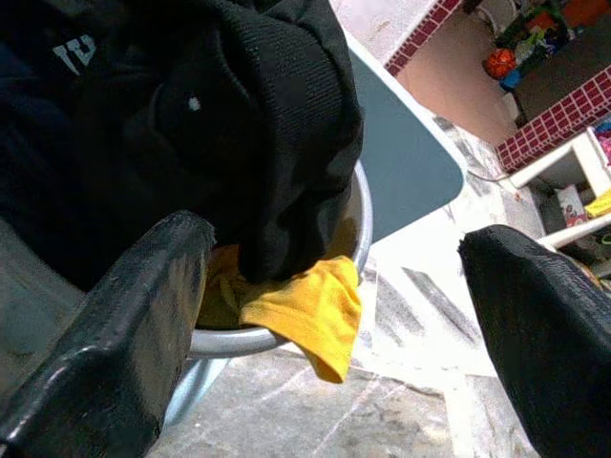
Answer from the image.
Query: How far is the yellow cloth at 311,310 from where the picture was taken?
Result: Somewhere near 28.7 cm.
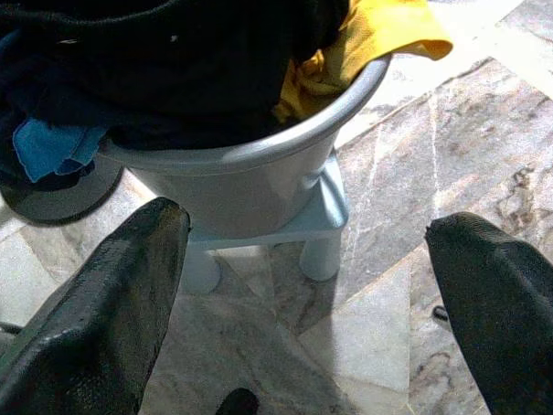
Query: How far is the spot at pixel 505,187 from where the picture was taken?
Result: Somewhere near 88.9 cm.
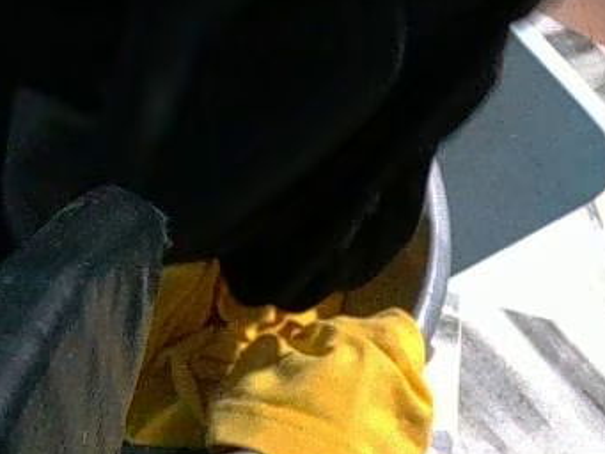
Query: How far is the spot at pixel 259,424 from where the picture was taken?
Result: Somewhere near 28.6 cm.
